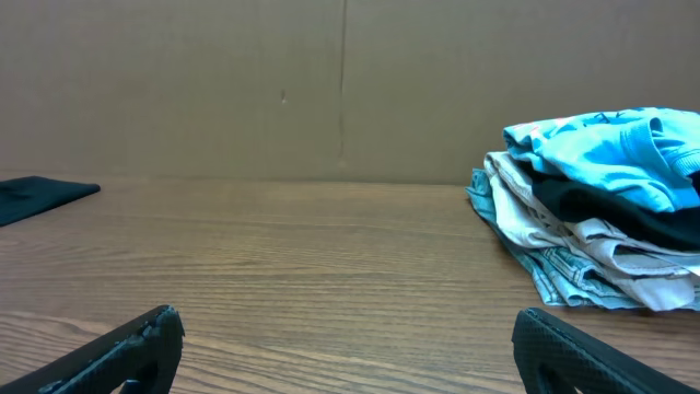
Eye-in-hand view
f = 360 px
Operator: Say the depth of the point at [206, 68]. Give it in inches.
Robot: 23.8in
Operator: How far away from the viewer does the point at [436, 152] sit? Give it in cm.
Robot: 60.2cm
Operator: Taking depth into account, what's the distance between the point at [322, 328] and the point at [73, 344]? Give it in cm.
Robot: 23.6cm
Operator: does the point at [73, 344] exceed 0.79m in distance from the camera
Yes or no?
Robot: No
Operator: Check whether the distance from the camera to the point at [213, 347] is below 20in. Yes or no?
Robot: Yes
